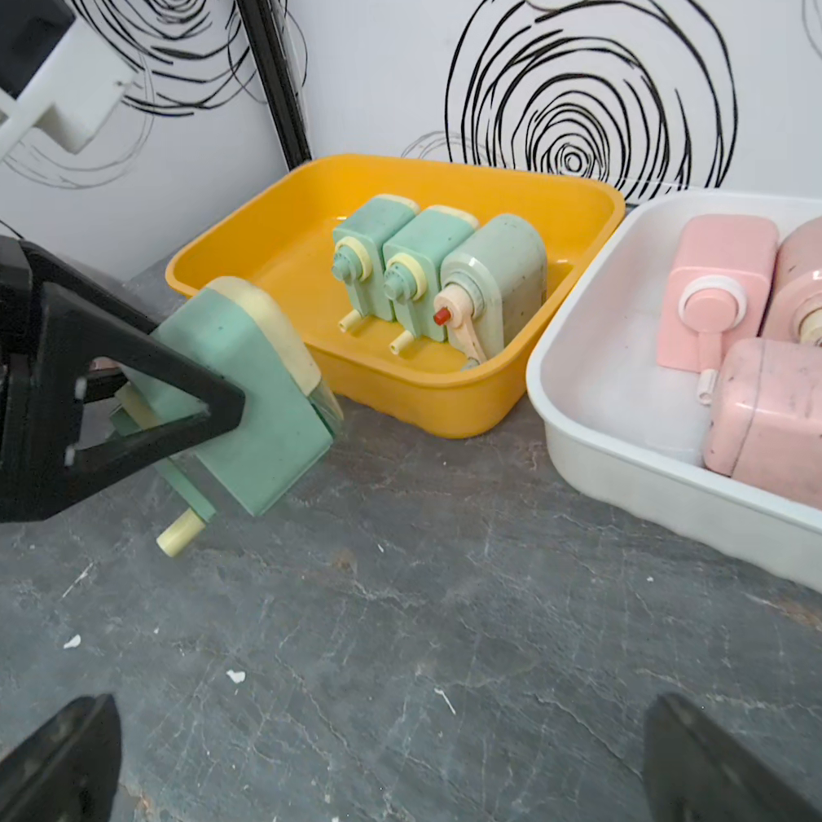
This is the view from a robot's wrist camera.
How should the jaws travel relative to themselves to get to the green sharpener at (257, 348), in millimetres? left by 51; up by 10; forward by 145
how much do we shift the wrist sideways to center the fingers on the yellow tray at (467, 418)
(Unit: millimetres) right by 55
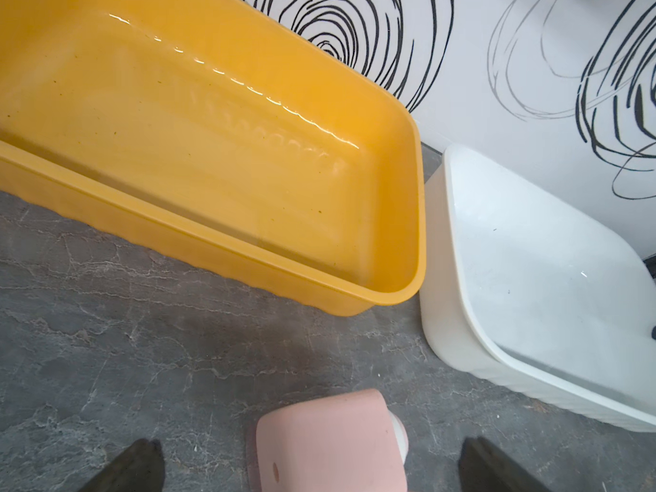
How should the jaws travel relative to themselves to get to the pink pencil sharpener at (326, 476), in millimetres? right by 8; down by 62; forward by 31
